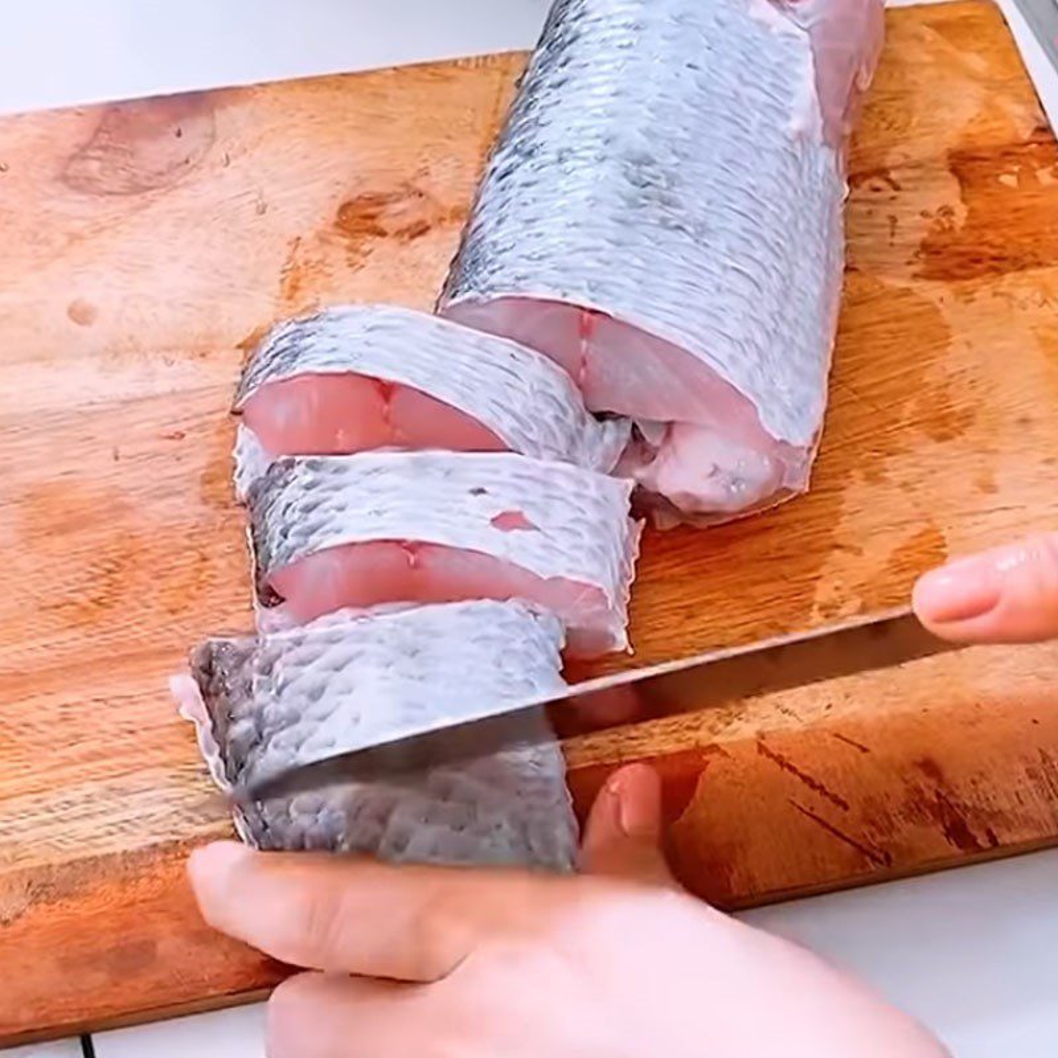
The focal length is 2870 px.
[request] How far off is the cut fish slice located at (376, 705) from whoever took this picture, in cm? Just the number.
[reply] 72.3
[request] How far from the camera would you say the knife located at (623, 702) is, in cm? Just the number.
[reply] 69.4
